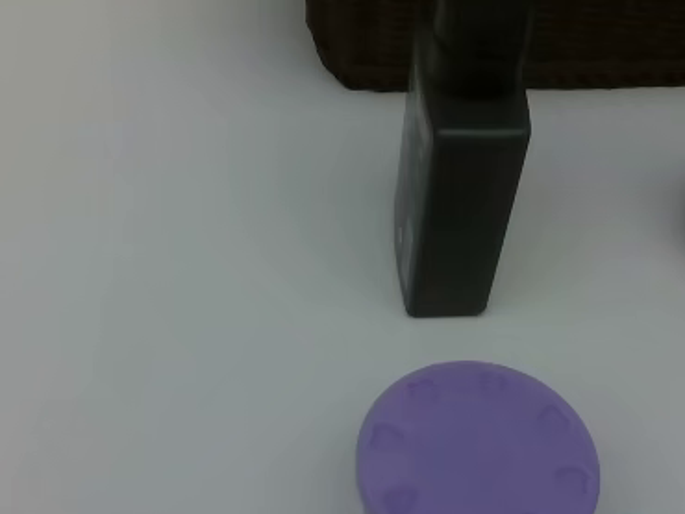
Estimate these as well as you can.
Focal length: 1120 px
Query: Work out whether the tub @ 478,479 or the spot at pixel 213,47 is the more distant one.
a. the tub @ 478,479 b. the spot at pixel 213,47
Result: b
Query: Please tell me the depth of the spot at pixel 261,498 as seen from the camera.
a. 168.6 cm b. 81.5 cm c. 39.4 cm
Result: c
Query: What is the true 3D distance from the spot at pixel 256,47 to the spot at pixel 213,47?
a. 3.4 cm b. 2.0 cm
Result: b
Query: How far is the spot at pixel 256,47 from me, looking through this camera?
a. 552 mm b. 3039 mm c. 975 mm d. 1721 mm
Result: a
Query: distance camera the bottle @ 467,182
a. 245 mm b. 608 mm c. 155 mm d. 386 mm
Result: d
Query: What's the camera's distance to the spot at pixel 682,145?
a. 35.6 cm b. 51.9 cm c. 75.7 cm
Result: b
